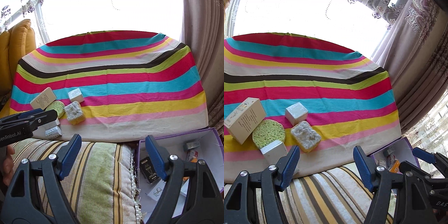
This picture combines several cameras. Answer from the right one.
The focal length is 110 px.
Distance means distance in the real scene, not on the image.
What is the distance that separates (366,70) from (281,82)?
0.438 meters

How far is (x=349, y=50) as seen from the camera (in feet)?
2.095

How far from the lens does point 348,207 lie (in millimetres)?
109

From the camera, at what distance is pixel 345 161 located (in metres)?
0.242

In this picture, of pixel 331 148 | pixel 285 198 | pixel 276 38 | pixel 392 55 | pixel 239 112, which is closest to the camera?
pixel 285 198

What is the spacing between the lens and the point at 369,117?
0.408m

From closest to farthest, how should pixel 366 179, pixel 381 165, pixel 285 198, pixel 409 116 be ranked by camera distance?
pixel 366 179 → pixel 285 198 → pixel 381 165 → pixel 409 116

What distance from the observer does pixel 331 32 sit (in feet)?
1.692

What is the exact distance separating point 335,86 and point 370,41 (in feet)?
1.676

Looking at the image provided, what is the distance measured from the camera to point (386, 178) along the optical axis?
0.062m

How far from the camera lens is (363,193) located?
13.9cm

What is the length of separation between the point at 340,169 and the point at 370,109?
1.038ft

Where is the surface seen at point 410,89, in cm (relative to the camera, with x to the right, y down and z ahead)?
(77.2, -24.1, 88.5)

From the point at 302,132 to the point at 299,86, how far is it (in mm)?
212

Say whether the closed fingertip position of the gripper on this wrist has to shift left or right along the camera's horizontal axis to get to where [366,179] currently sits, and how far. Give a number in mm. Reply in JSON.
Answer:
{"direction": "right", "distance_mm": 38}

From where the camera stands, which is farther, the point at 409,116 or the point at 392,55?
the point at 409,116

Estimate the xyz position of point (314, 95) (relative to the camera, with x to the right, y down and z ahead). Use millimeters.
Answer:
(-73, -59, 359)

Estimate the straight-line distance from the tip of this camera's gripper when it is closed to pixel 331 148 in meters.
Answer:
0.133

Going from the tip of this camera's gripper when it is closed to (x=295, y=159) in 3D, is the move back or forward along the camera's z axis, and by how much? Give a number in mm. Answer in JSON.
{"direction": "back", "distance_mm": 37}

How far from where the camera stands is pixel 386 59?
0.499 metres

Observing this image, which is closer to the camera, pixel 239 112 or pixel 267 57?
pixel 239 112

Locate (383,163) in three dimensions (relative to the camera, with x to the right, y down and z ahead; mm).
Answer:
(199, 205, 366)

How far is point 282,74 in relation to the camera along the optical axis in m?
0.375

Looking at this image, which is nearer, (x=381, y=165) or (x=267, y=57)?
(x=381, y=165)

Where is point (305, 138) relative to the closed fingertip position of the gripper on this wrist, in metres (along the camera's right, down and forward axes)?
(-0.050, 0.012, 0.082)

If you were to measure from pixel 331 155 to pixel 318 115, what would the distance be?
11.9 centimetres

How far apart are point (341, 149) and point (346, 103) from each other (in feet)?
0.638
